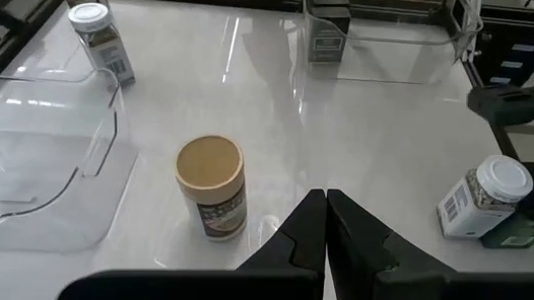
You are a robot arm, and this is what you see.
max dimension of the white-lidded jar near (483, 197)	10.9 centimetres.
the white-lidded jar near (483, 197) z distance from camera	29.7 centimetres.
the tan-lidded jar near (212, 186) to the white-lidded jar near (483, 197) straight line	23.9 centimetres.
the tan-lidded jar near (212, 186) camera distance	26.3 centimetres.
